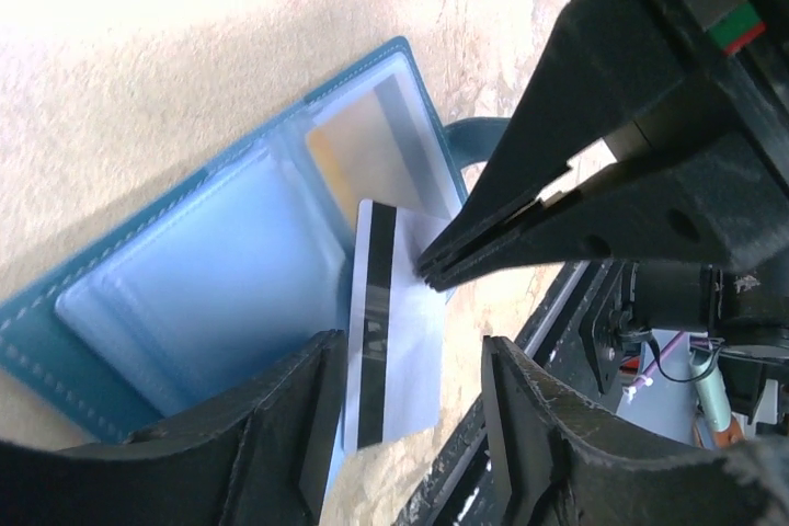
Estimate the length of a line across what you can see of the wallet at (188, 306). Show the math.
Physical size ≈ 15.5 cm
Edges: (50, 402), (443, 130)
Size in pixels = √((443 − 50)² + (402 − 130)²) = 478 px
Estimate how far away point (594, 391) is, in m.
0.361
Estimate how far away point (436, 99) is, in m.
0.207
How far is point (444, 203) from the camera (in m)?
0.201
